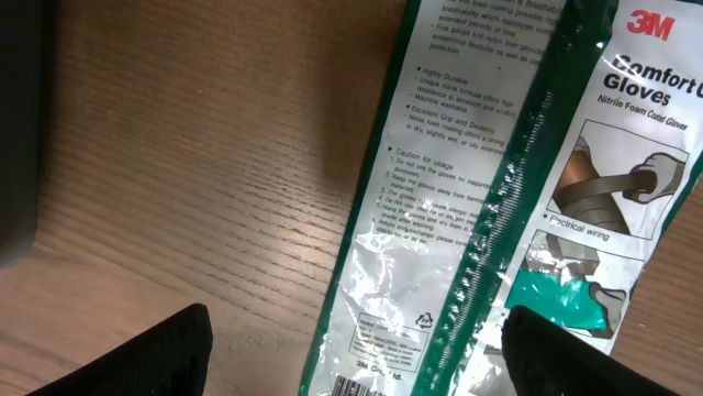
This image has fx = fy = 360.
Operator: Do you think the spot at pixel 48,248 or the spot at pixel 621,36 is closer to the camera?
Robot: the spot at pixel 621,36
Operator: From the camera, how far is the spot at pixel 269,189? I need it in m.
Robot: about 0.170m
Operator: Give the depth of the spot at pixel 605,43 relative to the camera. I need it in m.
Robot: about 0.129m
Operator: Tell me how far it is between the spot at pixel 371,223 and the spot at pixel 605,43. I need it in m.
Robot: about 0.112m
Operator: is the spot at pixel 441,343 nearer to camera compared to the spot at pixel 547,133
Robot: no
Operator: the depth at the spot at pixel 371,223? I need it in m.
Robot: about 0.158m
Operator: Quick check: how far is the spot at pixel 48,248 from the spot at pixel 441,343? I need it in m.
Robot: about 0.209m
